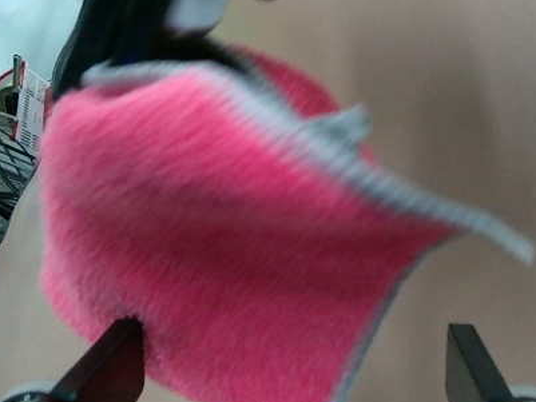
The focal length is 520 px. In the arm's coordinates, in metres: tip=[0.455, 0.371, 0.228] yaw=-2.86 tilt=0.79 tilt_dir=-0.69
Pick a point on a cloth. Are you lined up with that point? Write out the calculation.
Cloth: at (211, 251)
Going straight down, the gripper lands at: (299, 334)
Error right in the picture ≈ -0.002 m
Error up in the picture ≈ 0.016 m
Picture right, in the arm's axes = (cos(yaw), sin(yaw)) = (cos(-2.86), sin(-2.86)) = (-0.961, -0.278)
Picture up, in the arm's axes = (-sin(yaw), cos(yaw)) = (0.278, -0.961)
Move = error right · picture right + error up · picture up = -0.002 · (-0.961, -0.278) + 0.016 · (0.278, -0.961) = (0.006, -0.015) m
Target = tip + move = (0.455, 0.371) + (0.006, -0.015) = (0.461, 0.356) m
Distance to move = √(0.006² + (-0.015)²) = 0.016 m
Lined up (within 0.02 m)? 0.016 < 0.02, so yes
